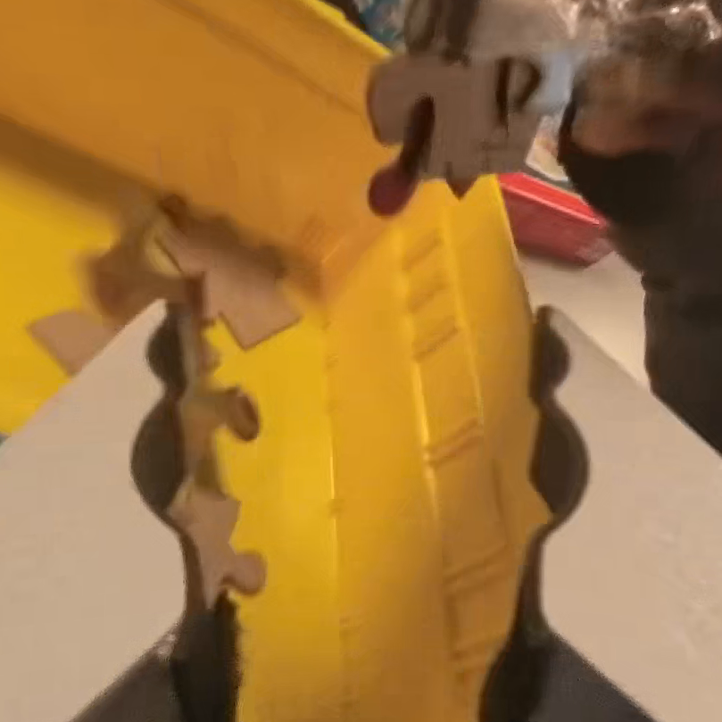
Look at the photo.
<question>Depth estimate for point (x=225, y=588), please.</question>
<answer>23 centimeters</answer>
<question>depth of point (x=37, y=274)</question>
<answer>25 centimeters</answer>
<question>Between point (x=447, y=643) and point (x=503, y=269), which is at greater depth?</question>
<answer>point (x=503, y=269)</answer>
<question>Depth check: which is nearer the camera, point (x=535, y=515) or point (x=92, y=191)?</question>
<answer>point (x=535, y=515)</answer>
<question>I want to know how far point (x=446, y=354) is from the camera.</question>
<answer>27 centimeters</answer>
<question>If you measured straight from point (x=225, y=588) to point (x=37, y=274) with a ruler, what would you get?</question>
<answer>13 centimeters</answer>
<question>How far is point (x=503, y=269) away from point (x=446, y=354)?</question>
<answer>4 centimeters</answer>
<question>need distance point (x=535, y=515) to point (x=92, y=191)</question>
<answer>21 centimeters</answer>
